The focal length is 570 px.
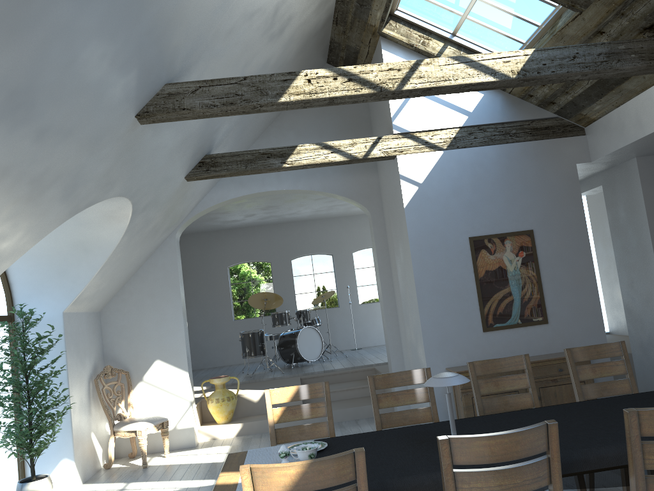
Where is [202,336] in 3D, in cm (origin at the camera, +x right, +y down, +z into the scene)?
(-269, 197, 1225)

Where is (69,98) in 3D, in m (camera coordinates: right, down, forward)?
(-1.52, -0.87, 3.35)

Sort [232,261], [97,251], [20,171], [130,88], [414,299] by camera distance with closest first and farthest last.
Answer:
1. [20,171]
2. [130,88]
3. [97,251]
4. [414,299]
5. [232,261]

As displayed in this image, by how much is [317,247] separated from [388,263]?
527cm

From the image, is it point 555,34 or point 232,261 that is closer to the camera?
point 555,34

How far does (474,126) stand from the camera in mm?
6466

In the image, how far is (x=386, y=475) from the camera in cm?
260

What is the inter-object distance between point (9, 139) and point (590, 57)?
416cm

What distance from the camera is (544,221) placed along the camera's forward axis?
6.34m

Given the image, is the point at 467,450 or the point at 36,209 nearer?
the point at 467,450

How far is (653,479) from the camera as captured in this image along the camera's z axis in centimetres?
220

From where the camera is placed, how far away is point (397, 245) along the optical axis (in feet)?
22.5

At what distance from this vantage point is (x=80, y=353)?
6.33 m

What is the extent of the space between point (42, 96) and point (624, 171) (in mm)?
6255

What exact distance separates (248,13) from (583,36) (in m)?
2.94

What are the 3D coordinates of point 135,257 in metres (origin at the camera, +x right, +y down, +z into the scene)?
(-2.28, 0.14, 6.76)

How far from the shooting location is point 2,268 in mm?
4166

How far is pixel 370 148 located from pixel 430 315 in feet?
6.43

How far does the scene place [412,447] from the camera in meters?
3.02

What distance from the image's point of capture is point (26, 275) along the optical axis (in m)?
5.92

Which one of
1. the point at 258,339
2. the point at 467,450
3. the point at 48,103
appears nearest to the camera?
the point at 467,450

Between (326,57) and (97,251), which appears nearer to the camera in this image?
(97,251)

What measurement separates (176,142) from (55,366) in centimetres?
274
